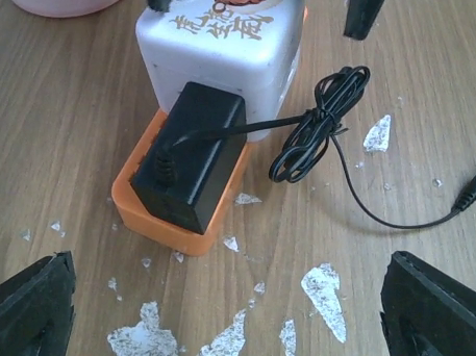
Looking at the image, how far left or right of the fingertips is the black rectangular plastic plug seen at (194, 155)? left by 0.4in
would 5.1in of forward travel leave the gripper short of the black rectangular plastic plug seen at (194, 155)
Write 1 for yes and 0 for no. 0
